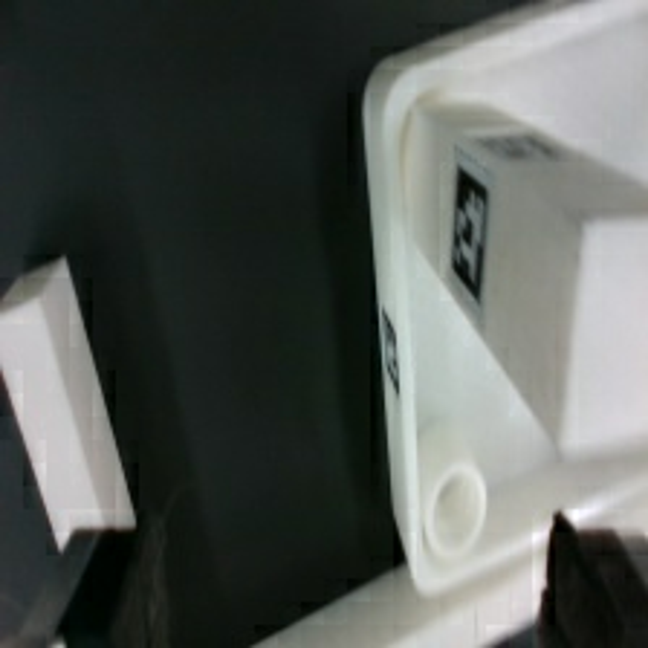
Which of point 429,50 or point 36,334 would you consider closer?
point 36,334

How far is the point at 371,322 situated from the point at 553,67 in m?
0.114

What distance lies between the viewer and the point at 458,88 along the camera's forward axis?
0.659 ft

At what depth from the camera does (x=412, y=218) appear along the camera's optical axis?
197 millimetres

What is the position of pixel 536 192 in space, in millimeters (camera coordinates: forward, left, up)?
(111, -50, 17)

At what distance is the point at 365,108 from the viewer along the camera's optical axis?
0.696ft

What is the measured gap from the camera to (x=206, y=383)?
22.9 cm

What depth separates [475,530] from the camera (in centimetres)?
24.3

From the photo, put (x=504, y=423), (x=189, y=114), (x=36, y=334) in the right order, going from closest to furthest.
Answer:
(x=36, y=334) < (x=189, y=114) < (x=504, y=423)

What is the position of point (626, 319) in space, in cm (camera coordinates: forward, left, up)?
(10.3, -6.7, 0.0)

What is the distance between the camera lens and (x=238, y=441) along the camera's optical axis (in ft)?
0.784

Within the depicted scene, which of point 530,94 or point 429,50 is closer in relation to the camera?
point 429,50

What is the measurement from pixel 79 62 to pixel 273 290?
0.098m

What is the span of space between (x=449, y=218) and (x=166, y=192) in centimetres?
12.5

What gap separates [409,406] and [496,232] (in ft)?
0.325

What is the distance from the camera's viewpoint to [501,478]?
0.271 meters

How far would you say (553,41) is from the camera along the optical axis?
0.221 metres

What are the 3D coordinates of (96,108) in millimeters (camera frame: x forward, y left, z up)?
(195, 98, 50)

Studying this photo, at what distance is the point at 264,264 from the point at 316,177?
0.035 meters

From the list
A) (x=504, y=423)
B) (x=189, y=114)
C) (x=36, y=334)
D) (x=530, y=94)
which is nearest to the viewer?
(x=36, y=334)

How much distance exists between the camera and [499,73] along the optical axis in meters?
0.221

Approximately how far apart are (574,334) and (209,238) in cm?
15.9

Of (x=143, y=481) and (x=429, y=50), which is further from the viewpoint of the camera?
(x=143, y=481)
